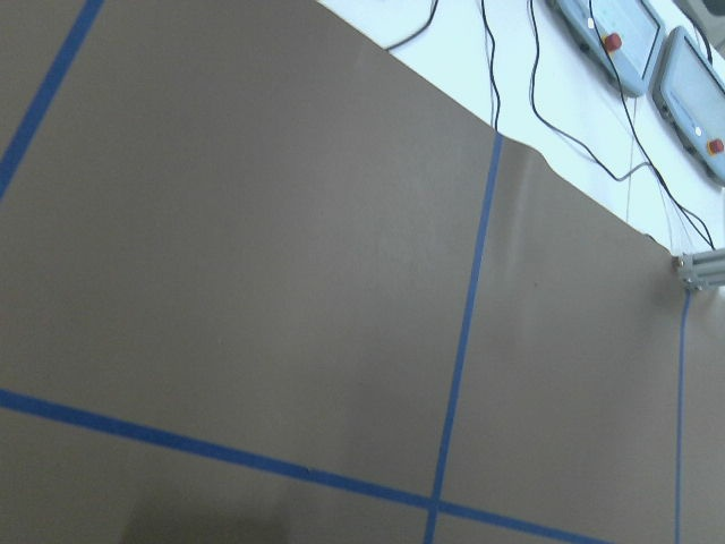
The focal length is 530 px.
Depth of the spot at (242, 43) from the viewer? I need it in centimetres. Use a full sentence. The camera sees the spot at (242, 43) at a depth of 47 cm.
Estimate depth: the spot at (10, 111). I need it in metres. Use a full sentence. From where the picture was taken, the spot at (10, 111) is about 0.36 m away.
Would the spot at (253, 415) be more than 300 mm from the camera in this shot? yes
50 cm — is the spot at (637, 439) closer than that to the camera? no
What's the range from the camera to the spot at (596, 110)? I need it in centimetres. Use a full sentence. The distance from the camera to the spot at (596, 110) is 85 cm.
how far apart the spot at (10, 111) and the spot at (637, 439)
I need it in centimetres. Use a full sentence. The distance from the spot at (10, 111) to the spot at (637, 439) is 69 cm.
